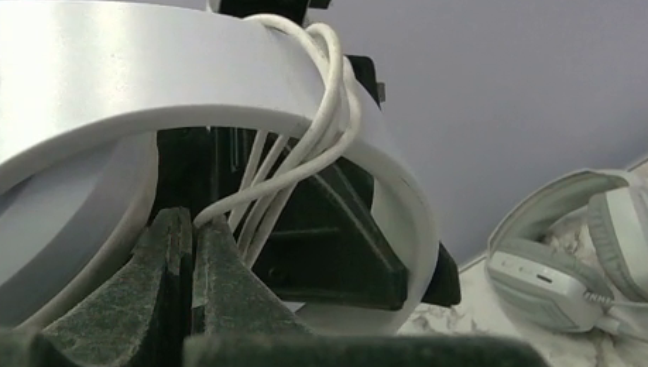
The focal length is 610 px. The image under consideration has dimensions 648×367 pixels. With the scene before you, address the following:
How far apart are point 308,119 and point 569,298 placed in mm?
516

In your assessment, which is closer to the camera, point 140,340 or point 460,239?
point 140,340

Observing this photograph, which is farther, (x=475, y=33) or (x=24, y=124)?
(x=475, y=33)

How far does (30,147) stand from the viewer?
9.3cm

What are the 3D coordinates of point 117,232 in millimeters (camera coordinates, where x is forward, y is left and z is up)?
(113, 39, -9)

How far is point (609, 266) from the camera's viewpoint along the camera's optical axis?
0.59 meters

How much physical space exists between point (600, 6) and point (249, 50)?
29.38 inches

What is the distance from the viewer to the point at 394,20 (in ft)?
2.40

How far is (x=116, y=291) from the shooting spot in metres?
0.09

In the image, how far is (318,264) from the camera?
0.711 ft

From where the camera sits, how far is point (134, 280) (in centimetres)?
9.5

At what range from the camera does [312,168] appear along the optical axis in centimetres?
12.5

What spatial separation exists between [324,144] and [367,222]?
0.258 ft

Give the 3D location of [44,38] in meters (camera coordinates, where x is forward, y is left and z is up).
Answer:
(0.109, 0.053, 0.028)

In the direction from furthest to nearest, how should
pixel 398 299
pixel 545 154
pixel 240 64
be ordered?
pixel 545 154 > pixel 398 299 > pixel 240 64

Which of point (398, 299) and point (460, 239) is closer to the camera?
point (398, 299)

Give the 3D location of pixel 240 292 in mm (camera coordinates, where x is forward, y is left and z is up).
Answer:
(92, 13, -16)

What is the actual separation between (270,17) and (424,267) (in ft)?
0.28

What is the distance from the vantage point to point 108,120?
0.322 feet

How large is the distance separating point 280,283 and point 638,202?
47.3 cm

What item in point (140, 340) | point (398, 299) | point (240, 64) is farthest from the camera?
point (398, 299)

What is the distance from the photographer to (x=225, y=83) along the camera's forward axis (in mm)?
112

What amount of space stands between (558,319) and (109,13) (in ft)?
1.88
